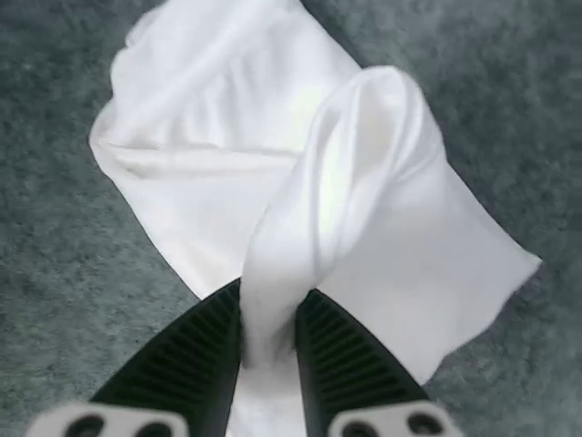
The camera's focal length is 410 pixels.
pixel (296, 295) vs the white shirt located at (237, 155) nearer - Pixel (296, 295)
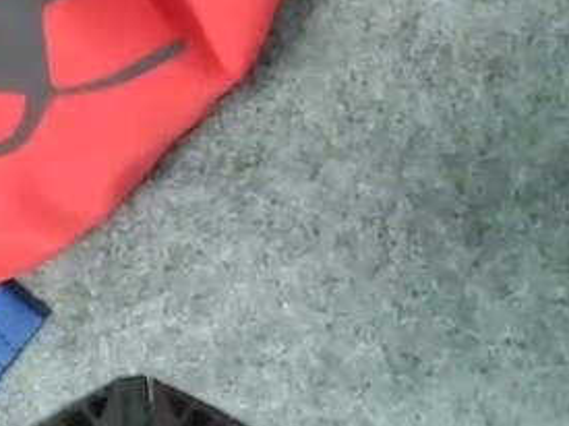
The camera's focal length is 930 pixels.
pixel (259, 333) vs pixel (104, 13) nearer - Pixel (104, 13)
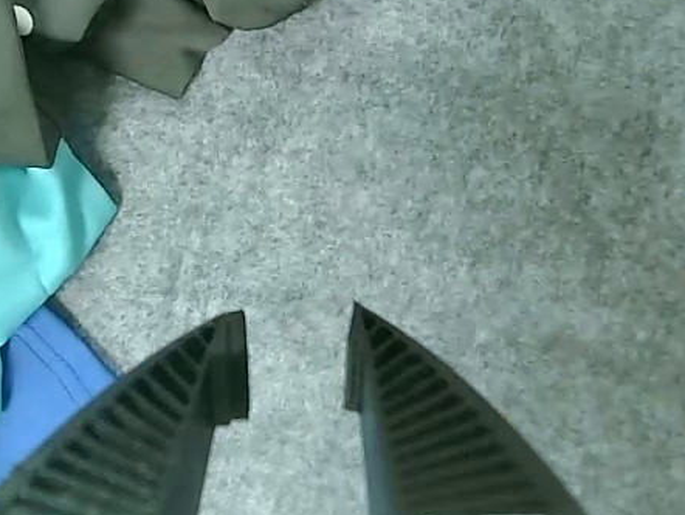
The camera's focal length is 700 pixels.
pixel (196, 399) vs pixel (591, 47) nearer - Pixel (196, 399)
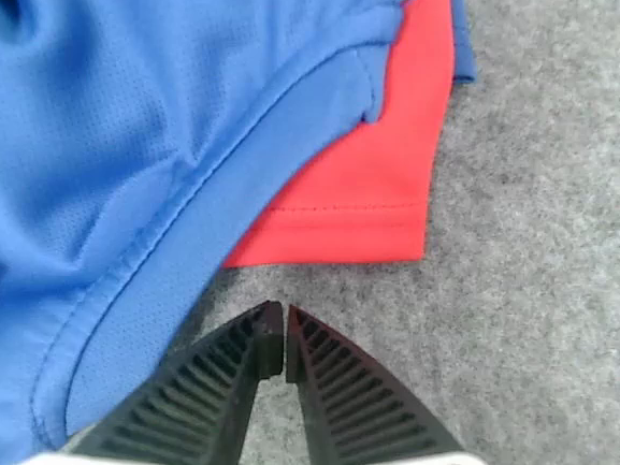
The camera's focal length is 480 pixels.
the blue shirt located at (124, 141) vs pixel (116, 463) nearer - Pixel (116, 463)
